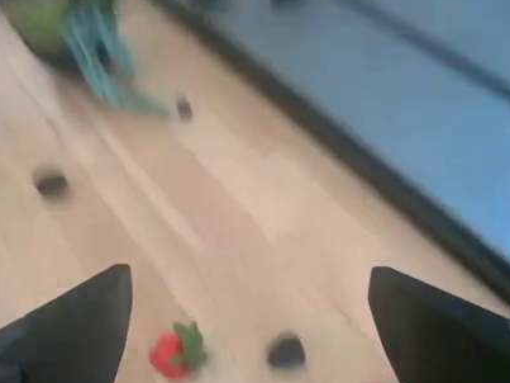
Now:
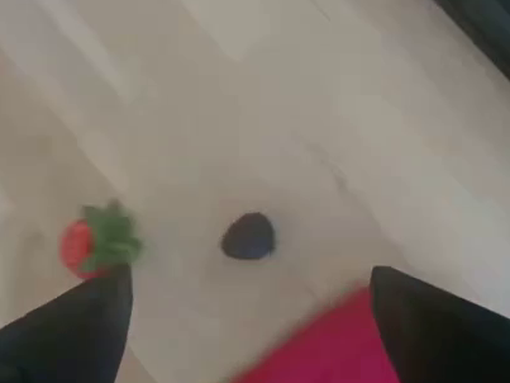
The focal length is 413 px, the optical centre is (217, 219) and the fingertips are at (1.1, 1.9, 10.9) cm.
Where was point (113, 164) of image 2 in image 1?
[191, 297]
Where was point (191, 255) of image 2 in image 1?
[245, 363]
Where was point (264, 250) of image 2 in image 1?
[298, 362]
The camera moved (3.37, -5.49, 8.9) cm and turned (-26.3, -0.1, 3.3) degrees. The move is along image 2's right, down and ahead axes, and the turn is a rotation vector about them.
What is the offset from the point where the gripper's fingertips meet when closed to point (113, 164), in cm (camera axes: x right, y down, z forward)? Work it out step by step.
In image 1: (191, 297)
Lens distortion: small
Without the rotation = (191, 297) rotated by (26.3, 0.1, -3.3) degrees = (190, 105)
Shift in x = 190 − 113 = 77 px
Pixels from centre = 190 − 217 = -27 px
Depth = (focal length × move right − pixels from centre × move ahead) / shift = (413 × 3.37 − (-27) × 8.9) / 77 = (1391.81 − (-240.3)) / 77 = 1632.11 / 77 = 21.2 cm
Right of the camera = (x − centre x) × depth / focal length = (113 − 217) × 21.2 / 413 = -5.3 cm
Down from the camera = (y − centre y) × depth / focal length = (164 − 219) × 21.2 / 413 = -2.8 cm
From the fingertips = (right, down, depth) − fingertips = (-5.3, -2.8, 21.2) − (1.1, 1.9, 10.9) = (-6.4, -4.7, 10.3) cm
Would closing now pinch that exact spot? no
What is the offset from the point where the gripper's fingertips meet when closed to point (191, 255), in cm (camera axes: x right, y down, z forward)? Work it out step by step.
In image 1: (245, 363)
Lens distortion: small
Without the rotation = (245, 363) rotated by (26.3, 0.1, -3.3) degrees = (247, 166)
Shift in y = 166 − 255 = -89 px
Pixels from centre = 166 − 219 = -53 px
Depth = (focal length × move down − pixels from centre × move ahead) / shift = (413 × (-5.49) − (-53) × 8.9) / (-89) = (-2267.37 − (-471.7)) / (-89) = -1795.67 / (-89) = 20.2 cm
Right of the camera = (x − centre x) × depth / focal length = (191 − 217) × 20.2 / 413 = -1.3 cm
Down from the camera = (y − centre y) × depth / focal length = (255 − 219) × 20.2 / 413 = 1.8 cm
From the fingertips = (right, down, depth) − fingertips = (-1.3, 1.8, 20.2) − (1.1, 1.9, 10.9) = (-2.4, -0.1, 9.3) cm
Would closing now pinch that exact spot? no
